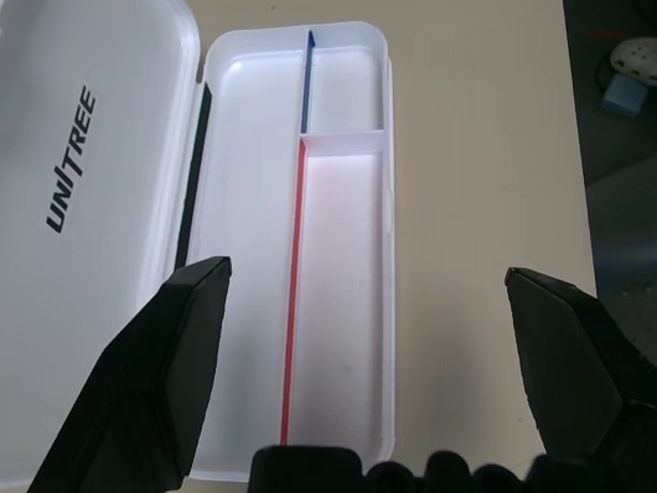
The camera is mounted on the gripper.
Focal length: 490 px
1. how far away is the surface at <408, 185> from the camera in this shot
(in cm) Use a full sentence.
From where the picture was taken, the surface at <408, 185> is about 21.4 cm away.
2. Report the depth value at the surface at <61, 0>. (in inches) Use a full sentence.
The camera is separated from the surface at <61, 0> by 6.2 in.
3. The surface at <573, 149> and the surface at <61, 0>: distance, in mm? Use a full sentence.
Going straight from the surface at <573, 149> to the surface at <61, 0> covers 201 mm.
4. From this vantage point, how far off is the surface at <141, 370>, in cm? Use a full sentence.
The estimated depth of the surface at <141, 370> from the camera is 7.9 cm.
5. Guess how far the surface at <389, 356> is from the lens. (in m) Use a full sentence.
Along the camera's viewing axis, the surface at <389, 356> is 0.185 m out.
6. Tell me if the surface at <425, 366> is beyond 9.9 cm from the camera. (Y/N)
Y.
